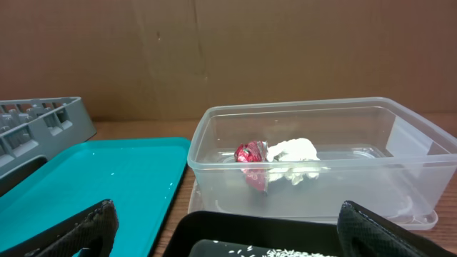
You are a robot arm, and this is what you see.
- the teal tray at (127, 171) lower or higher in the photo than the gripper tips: higher
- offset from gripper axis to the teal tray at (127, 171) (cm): left by 19 / down by 19
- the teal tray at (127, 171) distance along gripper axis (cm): 30
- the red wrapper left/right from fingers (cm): right by 4
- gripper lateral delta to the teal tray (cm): left by 19
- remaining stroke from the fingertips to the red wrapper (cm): 27
